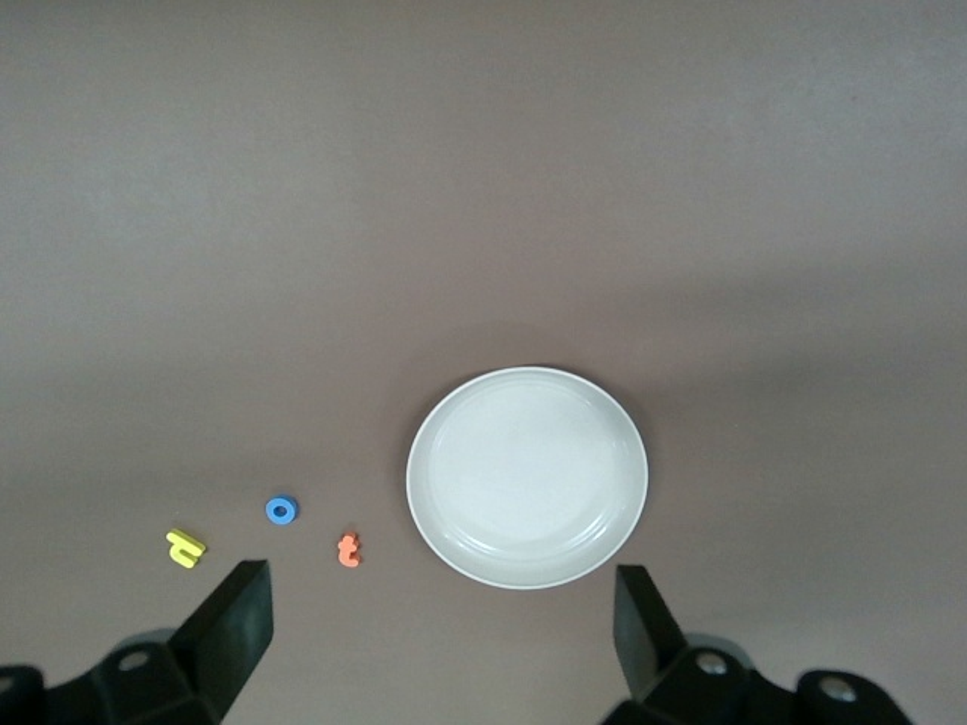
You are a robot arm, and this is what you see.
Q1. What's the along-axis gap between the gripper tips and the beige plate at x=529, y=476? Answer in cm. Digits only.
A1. 32.9

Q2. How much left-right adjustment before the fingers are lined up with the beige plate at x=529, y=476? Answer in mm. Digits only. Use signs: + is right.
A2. +50

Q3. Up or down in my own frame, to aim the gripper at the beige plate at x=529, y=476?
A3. down

